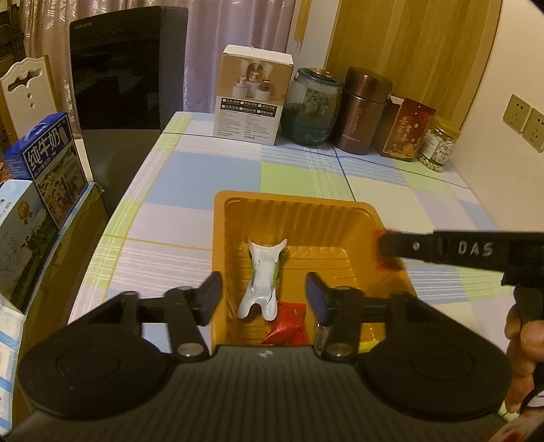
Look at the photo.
### closer one? pixel (320,212) / pixel (231,79)
[a] pixel (320,212)
[b] pixel (231,79)
[a] pixel (320,212)

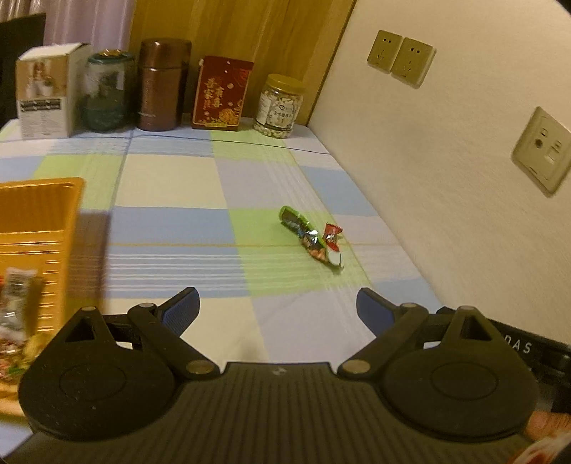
### closer one? pixel (281,264) / pixel (177,84)
[a] pixel (281,264)
[b] pixel (177,84)
[a] pixel (281,264)

